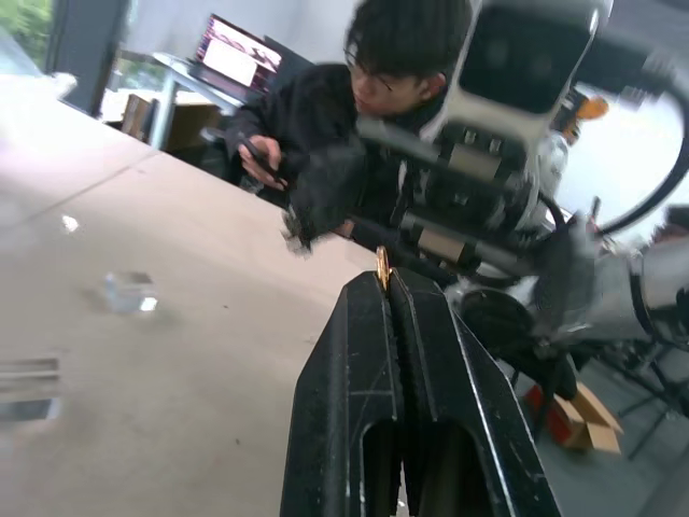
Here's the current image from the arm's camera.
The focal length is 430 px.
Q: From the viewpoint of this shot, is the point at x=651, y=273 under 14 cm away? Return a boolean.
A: false
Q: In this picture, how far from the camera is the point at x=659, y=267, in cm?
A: 28.3
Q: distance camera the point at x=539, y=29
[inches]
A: 5.8
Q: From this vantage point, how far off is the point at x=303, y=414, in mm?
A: 60
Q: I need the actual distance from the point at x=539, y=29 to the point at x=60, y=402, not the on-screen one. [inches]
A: 11.2
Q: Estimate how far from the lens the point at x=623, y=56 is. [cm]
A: 15.4
